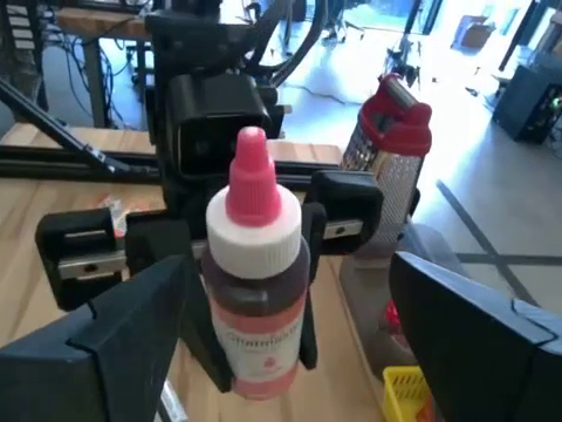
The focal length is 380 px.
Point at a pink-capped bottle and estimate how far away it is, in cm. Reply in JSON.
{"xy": [256, 253], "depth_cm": 10.0}
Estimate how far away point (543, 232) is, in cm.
211.3
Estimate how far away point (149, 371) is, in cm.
7.8
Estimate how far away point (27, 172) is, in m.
0.640
